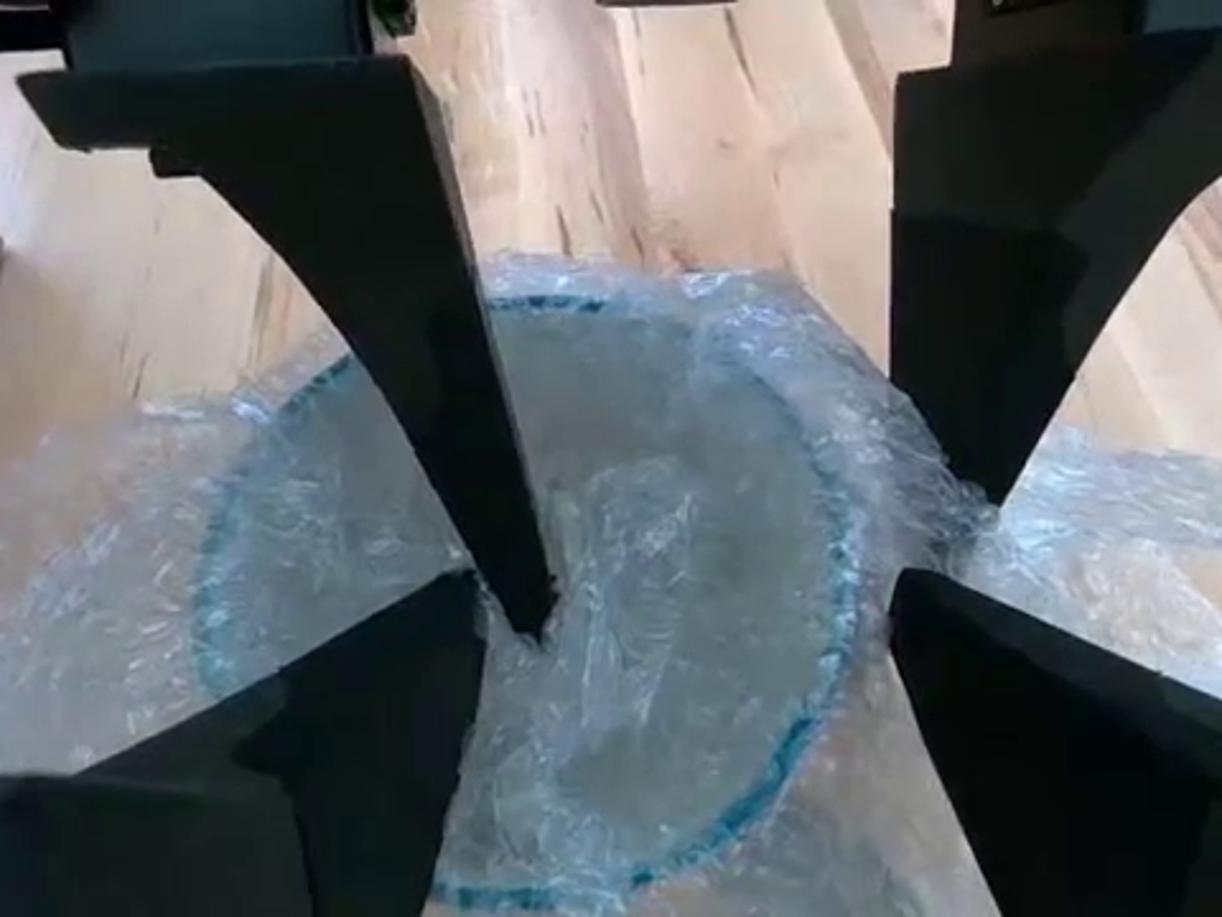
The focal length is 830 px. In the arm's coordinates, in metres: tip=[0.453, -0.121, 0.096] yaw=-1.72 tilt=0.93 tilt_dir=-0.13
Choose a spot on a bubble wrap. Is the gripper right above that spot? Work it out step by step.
Bubble wrap: at (706, 780)
Spot straight below the gripper: (699, 637)
Gap right in the picture ≈ 0.000 m
Gap up in the picture ≈ -0.019 m
Picture right, in the arm's axes = (cos(yaw), sin(yaw)) = (cos(-1.72), sin(-1.72)) = (-0.149, -0.989)
Picture up, in the arm's axes = (-sin(yaw), cos(yaw)) = (0.989, -0.149)
Move = gap right × picture right + gap up × picture up = 0.000 × (-0.149, -0.989) + (-0.019) × (0.989, -0.149) = (-0.019, 0.003) m
Goal = tip + move = (0.453, -0.121) + (-0.019, 0.003) = (0.434, -0.118) m
Distance to move = √((-0.019)² + 0.003²) = 0.019 m
Lined up (within 0.02 m)? 0.019 < 0.02, so yes
